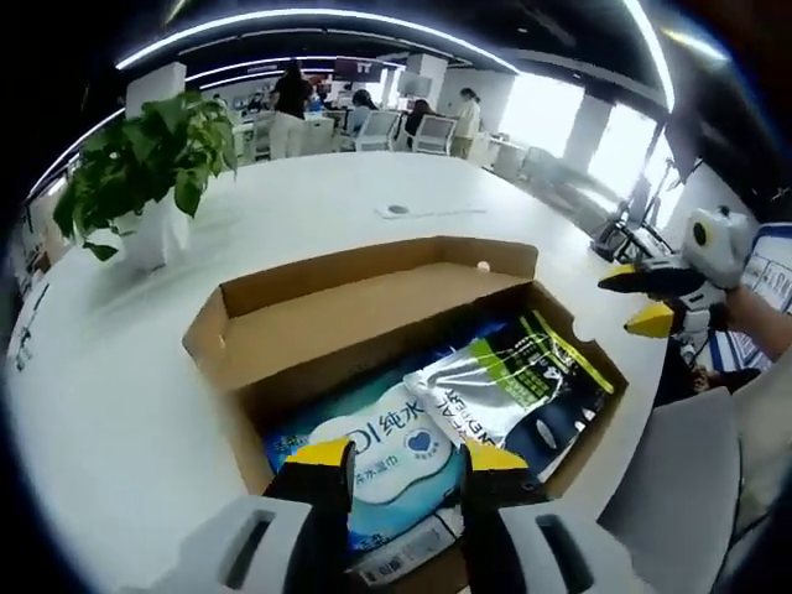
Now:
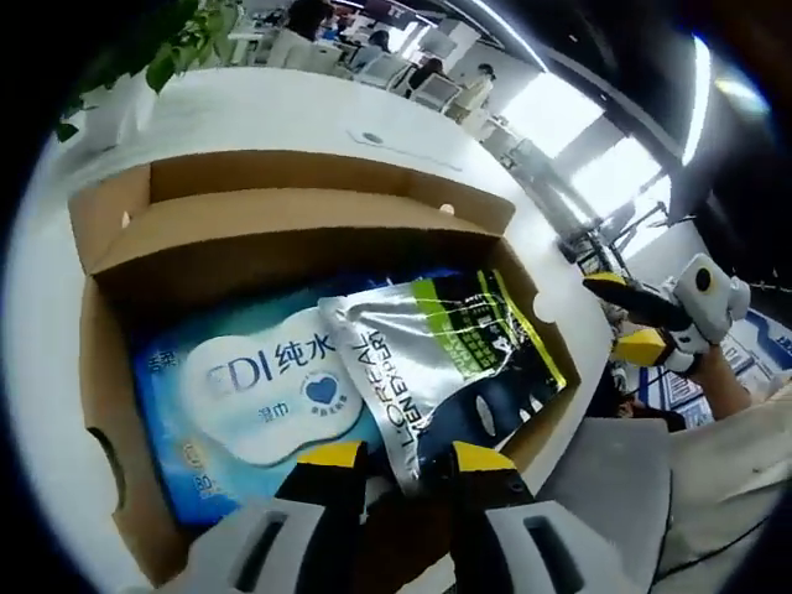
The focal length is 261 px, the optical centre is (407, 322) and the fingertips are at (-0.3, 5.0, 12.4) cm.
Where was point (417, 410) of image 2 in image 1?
[492, 441]
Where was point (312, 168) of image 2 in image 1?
[358, 262]
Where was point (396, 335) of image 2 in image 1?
[466, 390]
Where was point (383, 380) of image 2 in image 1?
[463, 425]
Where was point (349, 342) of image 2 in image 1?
[433, 403]
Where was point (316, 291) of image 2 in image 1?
[398, 369]
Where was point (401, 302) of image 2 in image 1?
[465, 363]
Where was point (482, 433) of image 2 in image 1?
[545, 448]
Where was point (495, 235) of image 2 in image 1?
[528, 281]
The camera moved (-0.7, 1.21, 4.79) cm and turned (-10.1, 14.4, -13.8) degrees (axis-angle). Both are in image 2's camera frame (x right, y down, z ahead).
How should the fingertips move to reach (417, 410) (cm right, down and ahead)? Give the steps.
Same point in image 1: (492, 441)
Lens distortion: too large to triangulate
Depth by eye ≈ 12.8 cm
Right of the camera ≈ 0.5 cm
Down from the camera ≈ 4.5 cm
Offset = (right, down, depth) - fingertips = (0.5, 4.5, 12.8) - (-0.3, 5.0, 12.4) = (0.8, -0.5, 0.4) cm
Is that point where the fingertips would close? yes
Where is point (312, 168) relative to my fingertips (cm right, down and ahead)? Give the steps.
Same point in image 1: (358, 262)
Lens distortion: too large to triangulate
Depth by eye ≈ 21.6 cm
Right of the camera ≈ -9.6 cm
Down from the camera ≈ -15.5 cm
Offset = (right, down, depth) - fingertips = (-9.6, -15.5, 21.6) - (-0.3, 5.0, 12.4) = (-9.3, -20.5, 9.2) cm
Is that point where the fingertips would close? no
